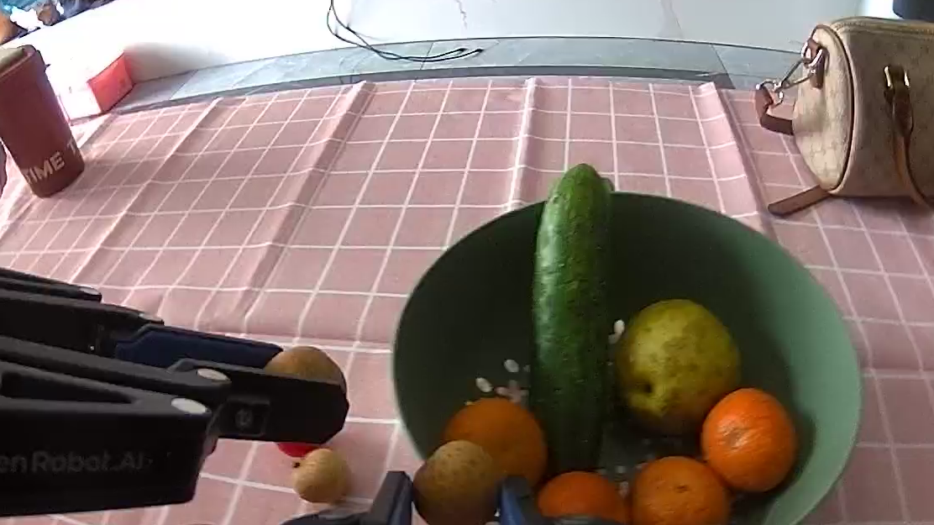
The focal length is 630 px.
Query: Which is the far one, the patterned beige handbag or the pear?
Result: It's the patterned beige handbag.
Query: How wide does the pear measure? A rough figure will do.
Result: Somewhere near 5 cm.
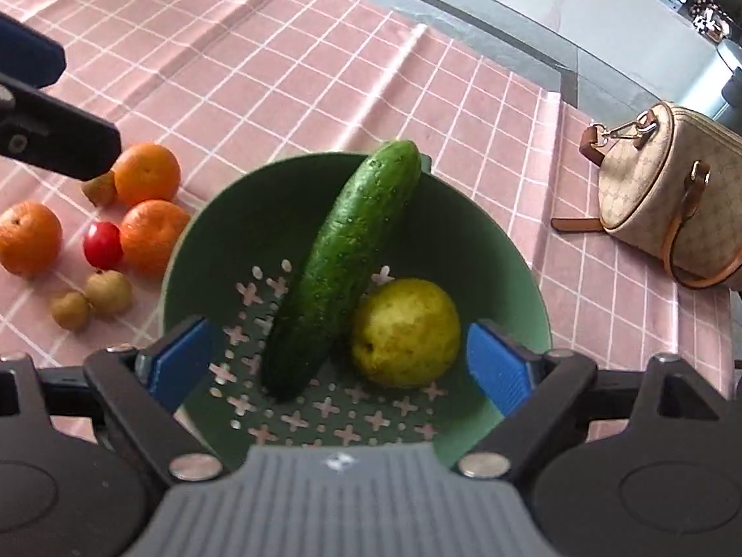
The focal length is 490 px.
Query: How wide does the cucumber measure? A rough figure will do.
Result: Somewhere near 3 cm.
